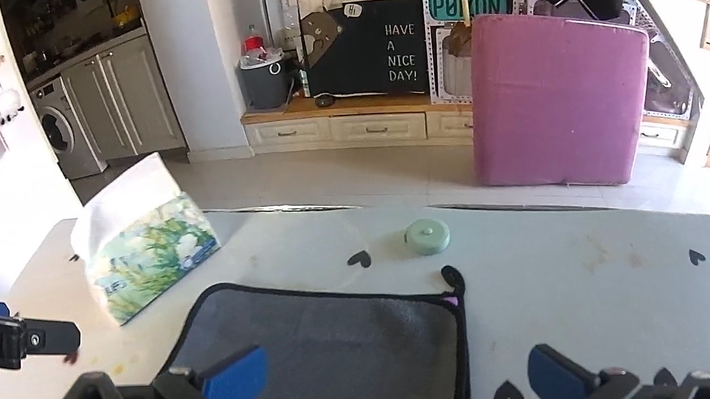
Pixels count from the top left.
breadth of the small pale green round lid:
5.2 centimetres
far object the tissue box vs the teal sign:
The teal sign
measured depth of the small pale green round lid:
46.7 centimetres
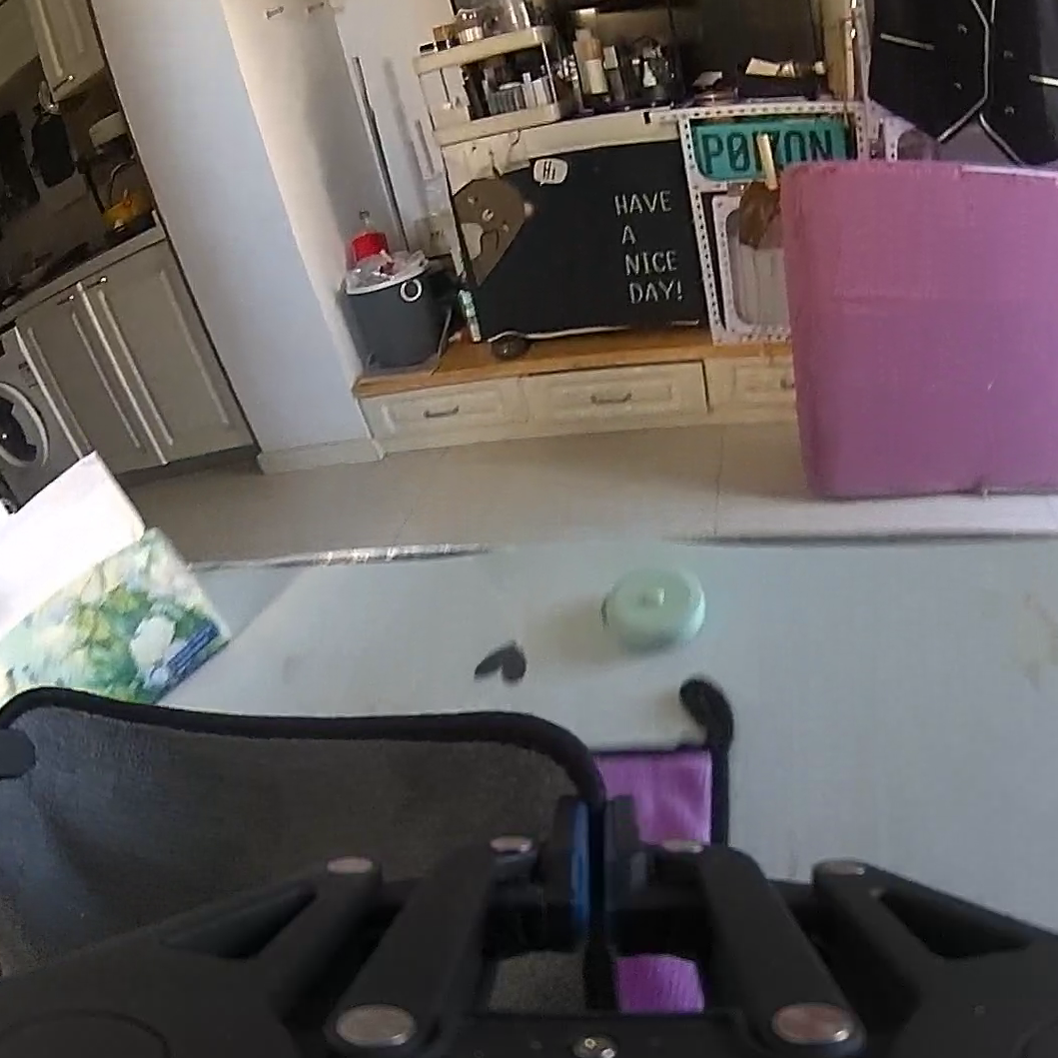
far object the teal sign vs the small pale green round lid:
The teal sign
